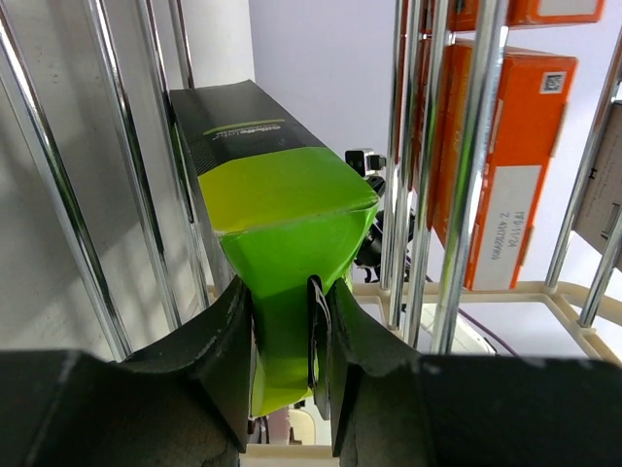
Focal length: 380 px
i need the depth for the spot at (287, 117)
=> approximately 18.0cm
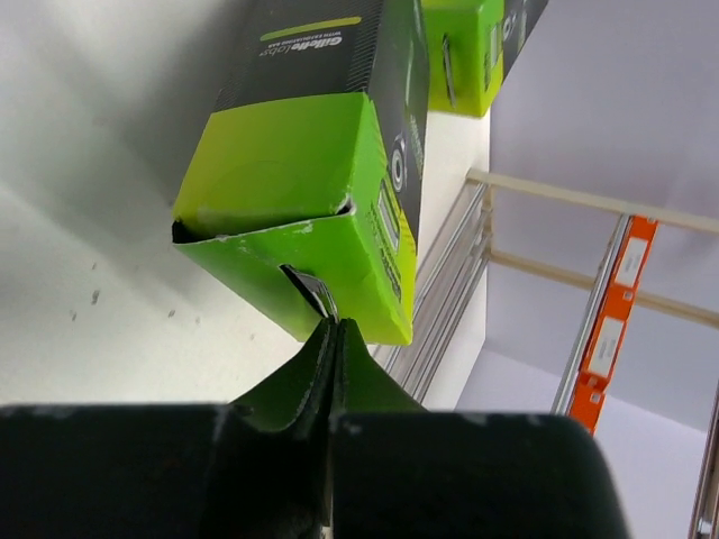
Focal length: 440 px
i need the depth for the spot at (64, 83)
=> approximately 15.3cm
